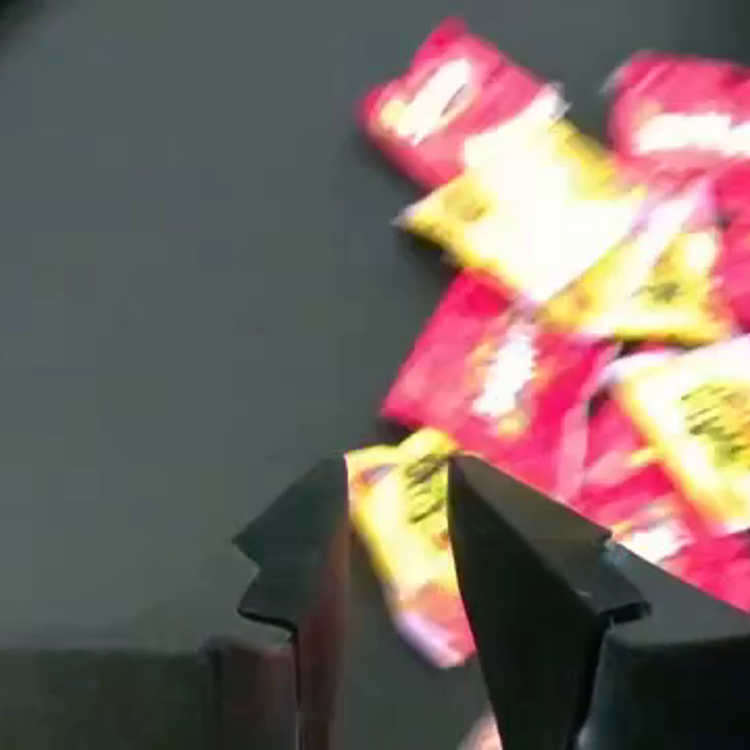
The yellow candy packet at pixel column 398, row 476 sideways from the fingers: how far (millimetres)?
I'd say 11 millimeters right.
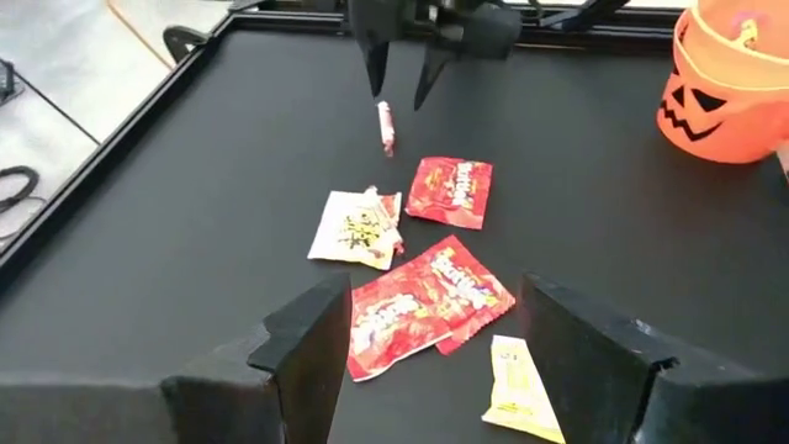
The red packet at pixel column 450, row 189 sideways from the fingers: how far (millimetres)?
I'd say 40 millimeters right.
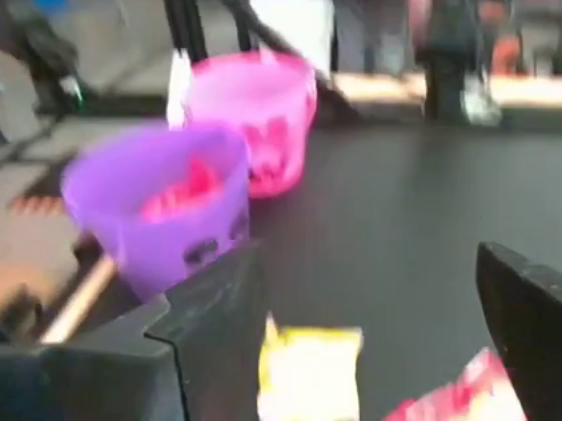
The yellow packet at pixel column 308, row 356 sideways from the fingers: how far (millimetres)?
I'd say 33 millimeters left.
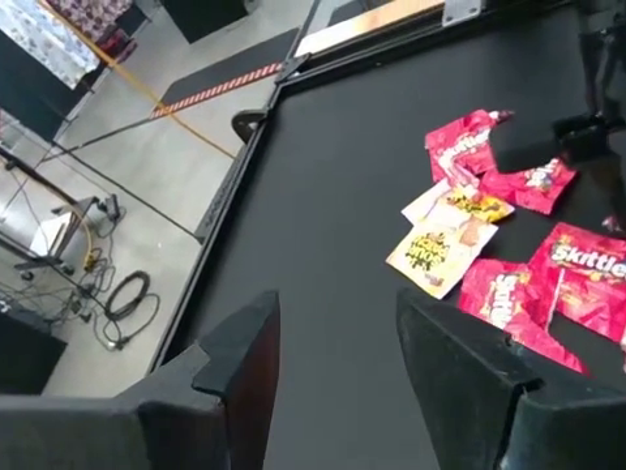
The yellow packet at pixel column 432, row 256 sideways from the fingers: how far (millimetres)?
I'd say 112 millimeters right.
